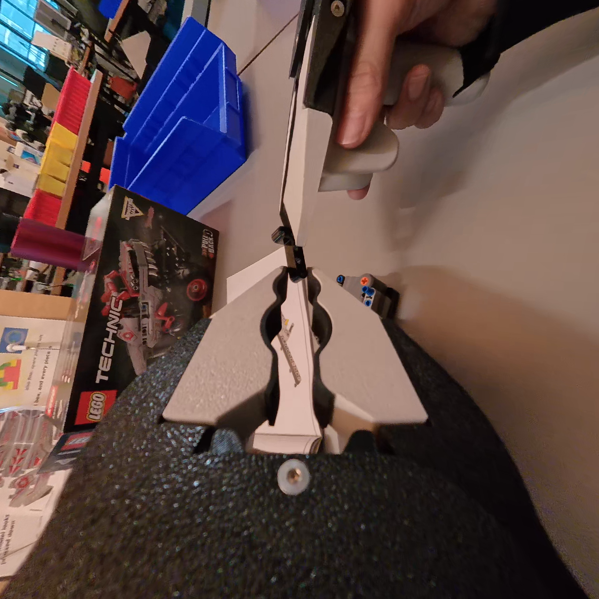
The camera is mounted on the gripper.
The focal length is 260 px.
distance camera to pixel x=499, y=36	14.2 cm
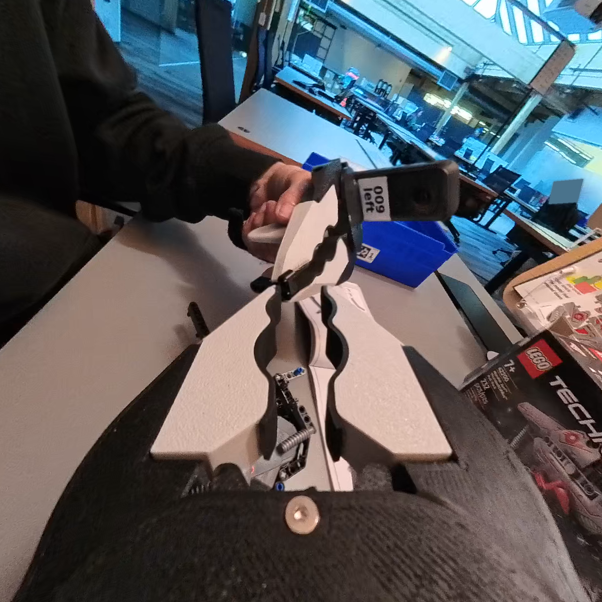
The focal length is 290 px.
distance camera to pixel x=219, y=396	7.5 cm
